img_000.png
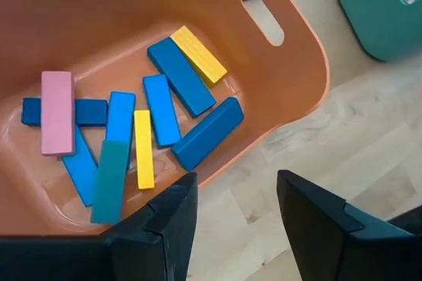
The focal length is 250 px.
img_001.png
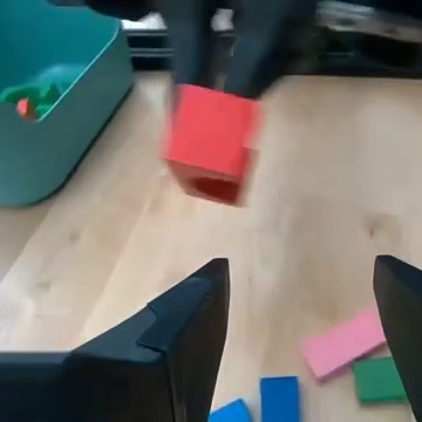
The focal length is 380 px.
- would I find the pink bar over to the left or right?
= right
